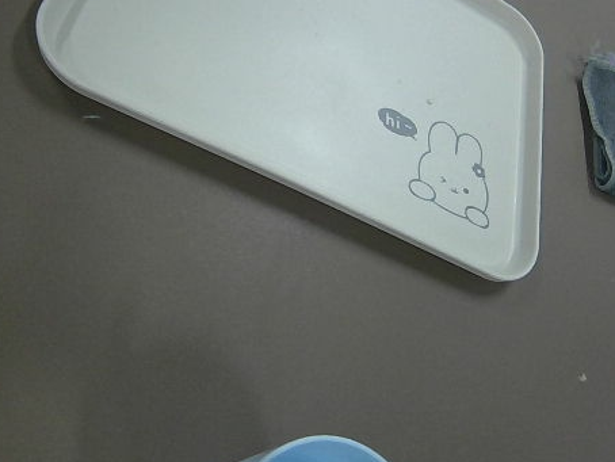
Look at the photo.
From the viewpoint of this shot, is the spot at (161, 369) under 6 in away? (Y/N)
N
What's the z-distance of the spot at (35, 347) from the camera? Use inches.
9.9
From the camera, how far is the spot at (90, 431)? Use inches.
9.8
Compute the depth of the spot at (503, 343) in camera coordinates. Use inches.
14.4
